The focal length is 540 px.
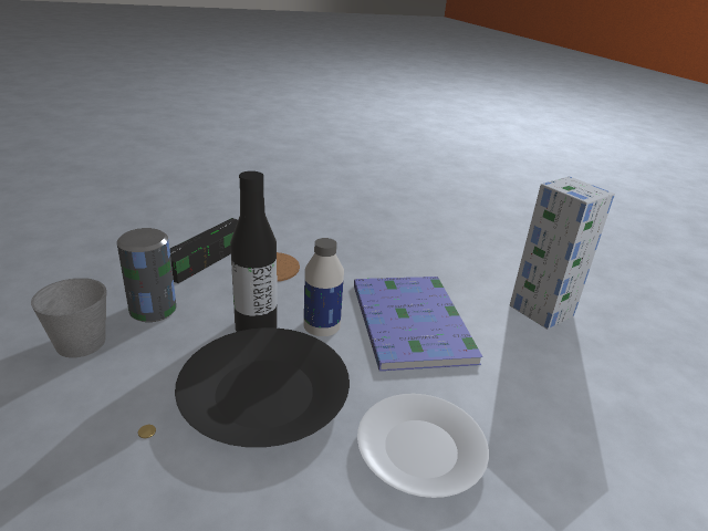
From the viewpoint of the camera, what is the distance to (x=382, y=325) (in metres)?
0.77

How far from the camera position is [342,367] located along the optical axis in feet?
2.22

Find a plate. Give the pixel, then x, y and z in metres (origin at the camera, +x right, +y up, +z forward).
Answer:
(423,445), at (0.078, -0.202, 0.601)

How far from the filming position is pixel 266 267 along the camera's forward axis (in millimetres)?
699

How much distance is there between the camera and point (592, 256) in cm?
79.3

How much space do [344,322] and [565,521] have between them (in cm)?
38.7

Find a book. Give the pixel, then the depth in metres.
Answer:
[414, 324], 0.780 metres

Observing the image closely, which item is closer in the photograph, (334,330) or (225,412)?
(225,412)

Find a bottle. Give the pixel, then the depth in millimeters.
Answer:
[323,290], 726 millimeters

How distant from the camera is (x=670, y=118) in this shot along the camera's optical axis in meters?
2.10

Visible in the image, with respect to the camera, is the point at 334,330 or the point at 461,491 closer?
the point at 461,491

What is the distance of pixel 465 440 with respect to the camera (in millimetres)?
604

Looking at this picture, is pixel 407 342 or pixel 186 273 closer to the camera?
pixel 407 342

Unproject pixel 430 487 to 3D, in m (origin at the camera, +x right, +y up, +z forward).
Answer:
(0.078, -0.226, 0.545)

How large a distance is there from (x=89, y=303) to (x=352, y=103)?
1444 mm

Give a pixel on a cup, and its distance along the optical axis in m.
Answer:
[75, 326], 0.662 m

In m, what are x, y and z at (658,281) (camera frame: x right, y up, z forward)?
(0.552, -0.029, 0.969)

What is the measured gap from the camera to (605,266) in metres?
1.01

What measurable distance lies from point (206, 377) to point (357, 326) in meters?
0.23

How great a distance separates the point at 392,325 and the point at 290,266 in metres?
0.24

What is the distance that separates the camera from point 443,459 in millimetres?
586
